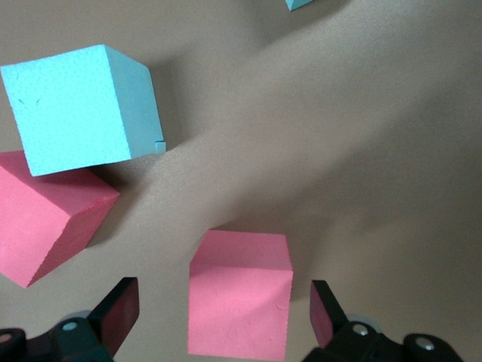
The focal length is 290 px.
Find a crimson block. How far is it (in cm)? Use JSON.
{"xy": [239, 302], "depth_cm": 17.0}
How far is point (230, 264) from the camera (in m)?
0.169
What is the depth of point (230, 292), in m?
0.169
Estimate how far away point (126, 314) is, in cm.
13.5
